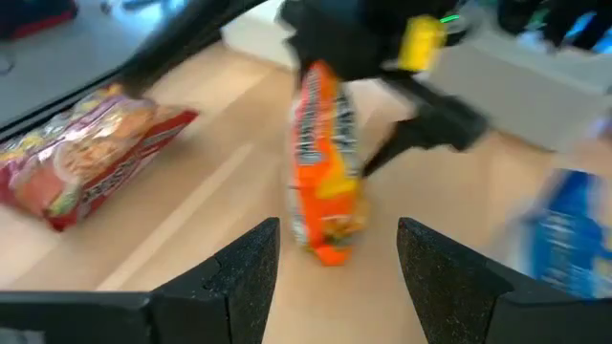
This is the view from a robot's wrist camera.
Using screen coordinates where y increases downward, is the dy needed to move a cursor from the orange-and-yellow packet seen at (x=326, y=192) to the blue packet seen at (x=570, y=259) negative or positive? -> positive
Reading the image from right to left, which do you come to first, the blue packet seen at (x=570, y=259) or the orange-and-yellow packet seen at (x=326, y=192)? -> the blue packet
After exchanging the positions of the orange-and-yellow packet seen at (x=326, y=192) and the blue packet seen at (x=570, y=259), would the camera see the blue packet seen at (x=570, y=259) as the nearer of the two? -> no
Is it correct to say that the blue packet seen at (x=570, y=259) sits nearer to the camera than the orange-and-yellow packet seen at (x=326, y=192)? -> yes
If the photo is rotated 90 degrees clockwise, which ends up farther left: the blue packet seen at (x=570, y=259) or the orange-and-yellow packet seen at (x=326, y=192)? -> the blue packet
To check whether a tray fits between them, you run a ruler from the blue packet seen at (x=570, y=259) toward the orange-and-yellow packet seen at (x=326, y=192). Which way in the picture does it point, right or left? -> left
